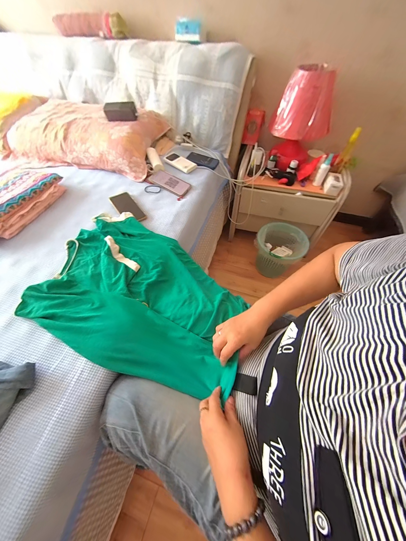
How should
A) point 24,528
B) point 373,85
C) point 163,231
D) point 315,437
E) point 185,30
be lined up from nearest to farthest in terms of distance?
1. point 315,437
2. point 24,528
3. point 163,231
4. point 185,30
5. point 373,85

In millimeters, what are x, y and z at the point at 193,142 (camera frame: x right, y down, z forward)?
(-49, -647, 927)

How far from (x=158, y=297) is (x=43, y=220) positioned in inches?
21.18

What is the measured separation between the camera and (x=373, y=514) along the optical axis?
135 mm

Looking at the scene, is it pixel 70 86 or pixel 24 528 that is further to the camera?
pixel 70 86

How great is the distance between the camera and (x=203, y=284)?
548 millimetres

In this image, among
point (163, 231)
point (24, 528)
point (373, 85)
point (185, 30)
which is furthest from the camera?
point (373, 85)

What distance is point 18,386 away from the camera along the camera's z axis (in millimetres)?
359

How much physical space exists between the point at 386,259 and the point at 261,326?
0.23m

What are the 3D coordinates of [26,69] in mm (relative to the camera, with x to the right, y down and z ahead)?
(-911, -1036, 945)

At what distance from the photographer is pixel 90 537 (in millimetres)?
417

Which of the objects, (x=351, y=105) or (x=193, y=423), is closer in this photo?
(x=193, y=423)

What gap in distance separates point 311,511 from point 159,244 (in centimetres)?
57.2

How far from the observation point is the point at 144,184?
755 mm

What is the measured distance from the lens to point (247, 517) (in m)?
0.23

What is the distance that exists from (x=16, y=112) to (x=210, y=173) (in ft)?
3.21

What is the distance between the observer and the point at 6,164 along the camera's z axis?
2.748ft

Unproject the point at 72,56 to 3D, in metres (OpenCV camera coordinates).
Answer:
(-0.622, -1.021, 0.874)

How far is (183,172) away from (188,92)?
382 millimetres

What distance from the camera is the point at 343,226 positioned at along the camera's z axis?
128.1cm

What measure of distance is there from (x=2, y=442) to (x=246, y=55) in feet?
4.61

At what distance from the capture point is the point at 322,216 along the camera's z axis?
3.091 feet

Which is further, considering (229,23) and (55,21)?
(55,21)
